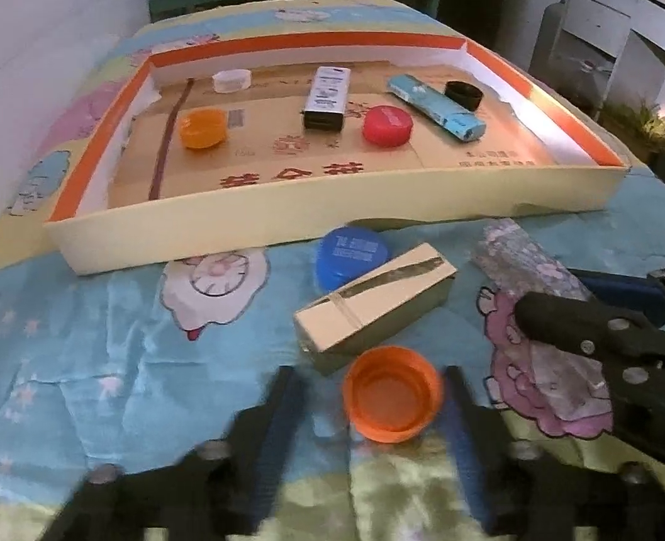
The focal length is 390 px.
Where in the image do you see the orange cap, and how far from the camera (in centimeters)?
(393, 394), 12.1 centimeters

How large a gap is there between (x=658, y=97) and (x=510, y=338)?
1645mm

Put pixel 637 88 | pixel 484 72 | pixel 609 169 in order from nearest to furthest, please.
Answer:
pixel 609 169 → pixel 484 72 → pixel 637 88

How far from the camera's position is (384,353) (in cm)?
12.2

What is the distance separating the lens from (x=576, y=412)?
0.379ft

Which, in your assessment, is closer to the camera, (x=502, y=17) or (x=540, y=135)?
(x=540, y=135)

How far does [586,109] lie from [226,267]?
1.620m

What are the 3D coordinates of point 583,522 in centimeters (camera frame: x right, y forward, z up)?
(5.3, 5.7, -5.5)

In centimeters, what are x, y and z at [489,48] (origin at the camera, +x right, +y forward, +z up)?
(95.0, 198.6, 140.0)

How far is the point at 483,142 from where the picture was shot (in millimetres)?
230

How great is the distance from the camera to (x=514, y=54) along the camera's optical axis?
1928 mm

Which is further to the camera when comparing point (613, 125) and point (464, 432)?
point (613, 125)

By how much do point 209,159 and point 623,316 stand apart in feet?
0.692

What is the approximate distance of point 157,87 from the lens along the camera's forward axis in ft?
0.957

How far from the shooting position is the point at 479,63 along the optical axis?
0.301 metres

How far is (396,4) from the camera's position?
590 mm

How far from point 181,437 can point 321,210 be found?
0.334 ft

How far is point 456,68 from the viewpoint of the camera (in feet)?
1.055
